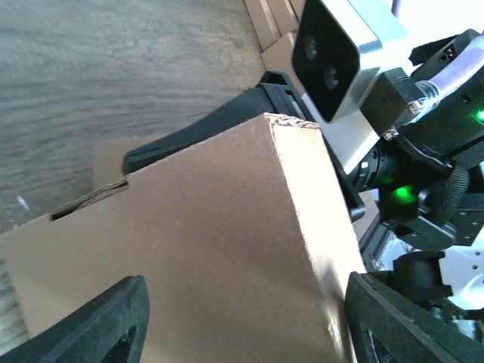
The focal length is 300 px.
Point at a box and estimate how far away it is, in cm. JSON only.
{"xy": [268, 33], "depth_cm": 50.9}
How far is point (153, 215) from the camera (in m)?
0.11
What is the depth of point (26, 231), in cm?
16.4
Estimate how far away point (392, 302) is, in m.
0.07
